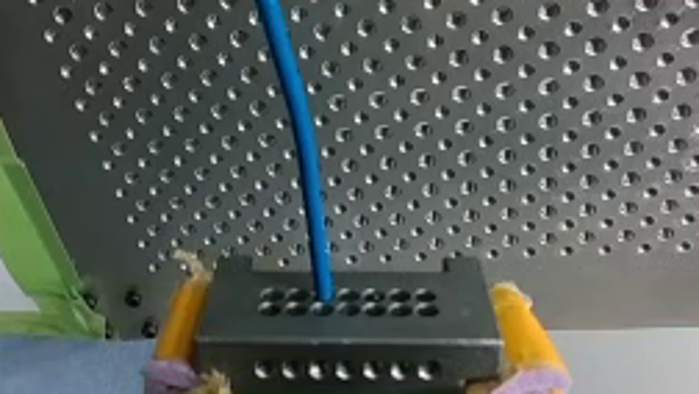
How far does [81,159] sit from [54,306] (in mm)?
136

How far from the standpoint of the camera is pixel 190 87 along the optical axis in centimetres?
40.8

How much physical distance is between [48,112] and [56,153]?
2.8 cm

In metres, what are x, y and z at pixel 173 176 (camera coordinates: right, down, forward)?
(-0.096, -0.011, 0.452)

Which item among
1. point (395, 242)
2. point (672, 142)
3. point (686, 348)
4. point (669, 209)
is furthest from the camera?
point (686, 348)

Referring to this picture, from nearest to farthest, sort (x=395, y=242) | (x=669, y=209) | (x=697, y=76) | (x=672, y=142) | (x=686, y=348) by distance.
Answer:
1. (x=697, y=76)
2. (x=672, y=142)
3. (x=669, y=209)
4. (x=395, y=242)
5. (x=686, y=348)

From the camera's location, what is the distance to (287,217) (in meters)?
0.462

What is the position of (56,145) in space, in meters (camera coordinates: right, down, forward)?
(-0.155, -0.027, 0.441)

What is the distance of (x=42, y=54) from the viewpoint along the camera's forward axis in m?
0.403

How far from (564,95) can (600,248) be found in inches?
4.33

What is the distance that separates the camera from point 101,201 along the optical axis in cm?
46.6

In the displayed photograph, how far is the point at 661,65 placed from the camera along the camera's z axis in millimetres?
379

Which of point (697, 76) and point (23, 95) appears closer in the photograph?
point (697, 76)

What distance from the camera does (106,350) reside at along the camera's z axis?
630 mm

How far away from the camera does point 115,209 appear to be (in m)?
0.470

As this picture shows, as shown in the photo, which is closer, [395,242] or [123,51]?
[123,51]

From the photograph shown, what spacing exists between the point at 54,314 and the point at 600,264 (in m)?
0.344

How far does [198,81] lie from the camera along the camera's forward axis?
40.6cm

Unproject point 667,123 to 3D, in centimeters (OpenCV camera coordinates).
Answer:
(15.1, -3.5, 40.1)

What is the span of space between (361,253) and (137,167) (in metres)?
0.134

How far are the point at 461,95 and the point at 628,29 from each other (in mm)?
80

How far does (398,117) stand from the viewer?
41.3 centimetres
